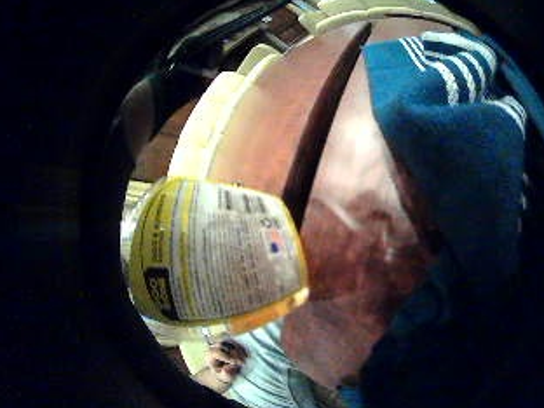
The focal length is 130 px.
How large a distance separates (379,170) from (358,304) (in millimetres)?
76

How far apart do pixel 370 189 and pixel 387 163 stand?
0.057 feet

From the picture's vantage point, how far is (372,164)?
0.188ft

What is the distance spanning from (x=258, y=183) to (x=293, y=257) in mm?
110

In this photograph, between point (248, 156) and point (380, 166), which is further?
point (248, 156)

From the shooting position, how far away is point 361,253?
5.5cm

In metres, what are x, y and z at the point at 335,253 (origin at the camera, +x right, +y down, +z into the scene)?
(0.036, 0.030, 0.068)

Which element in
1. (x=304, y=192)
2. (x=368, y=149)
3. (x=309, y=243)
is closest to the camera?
(x=368, y=149)

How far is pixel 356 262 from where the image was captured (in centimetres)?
5.6

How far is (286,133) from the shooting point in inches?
5.62

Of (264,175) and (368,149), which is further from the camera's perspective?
(264,175)

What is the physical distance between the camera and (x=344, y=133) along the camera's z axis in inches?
3.05

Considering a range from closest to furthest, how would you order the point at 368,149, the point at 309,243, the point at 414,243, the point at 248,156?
1. the point at 414,243
2. the point at 368,149
3. the point at 309,243
4. the point at 248,156

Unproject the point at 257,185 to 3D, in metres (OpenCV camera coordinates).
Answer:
(-0.019, -0.023, 0.170)

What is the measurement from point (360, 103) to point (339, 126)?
0.026 metres

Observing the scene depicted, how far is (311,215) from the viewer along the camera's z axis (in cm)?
8.9

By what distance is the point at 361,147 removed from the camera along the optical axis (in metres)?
0.065

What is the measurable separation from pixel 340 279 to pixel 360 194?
51mm

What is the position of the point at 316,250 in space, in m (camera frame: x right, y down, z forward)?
(0.028, 0.031, 0.081)

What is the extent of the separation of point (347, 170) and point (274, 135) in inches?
5.01

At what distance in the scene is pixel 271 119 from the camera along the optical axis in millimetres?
192

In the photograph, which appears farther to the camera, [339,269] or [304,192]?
[304,192]

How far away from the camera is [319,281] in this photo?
2.93 inches
